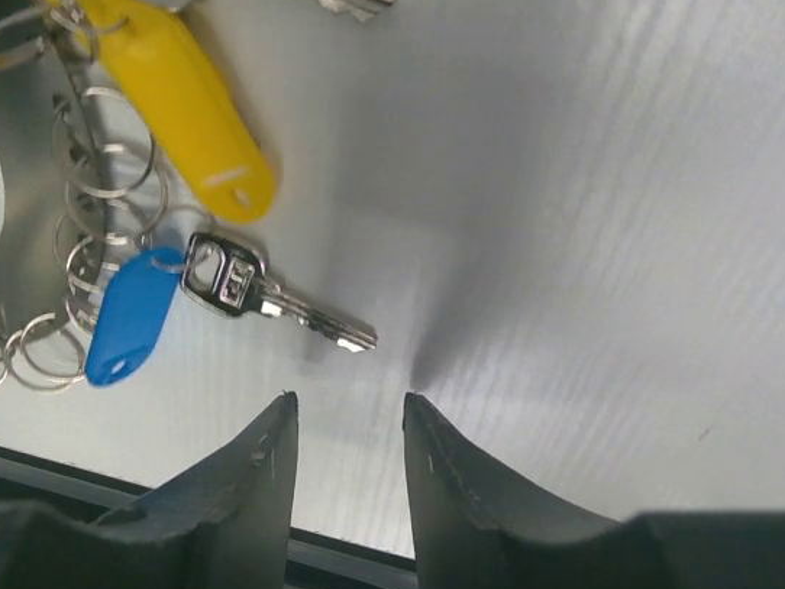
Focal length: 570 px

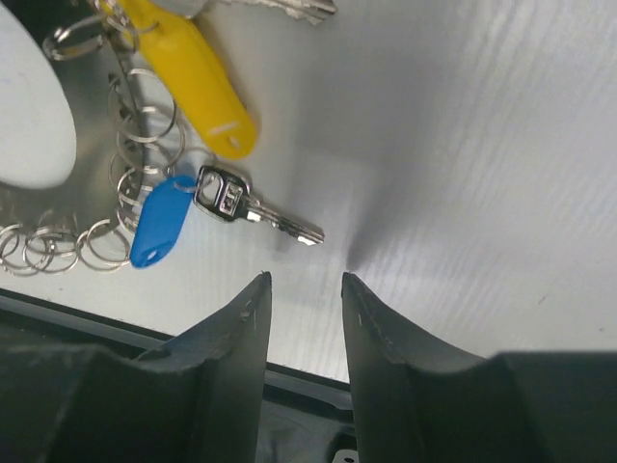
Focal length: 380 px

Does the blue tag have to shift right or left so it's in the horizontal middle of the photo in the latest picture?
right
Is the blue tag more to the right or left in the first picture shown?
left
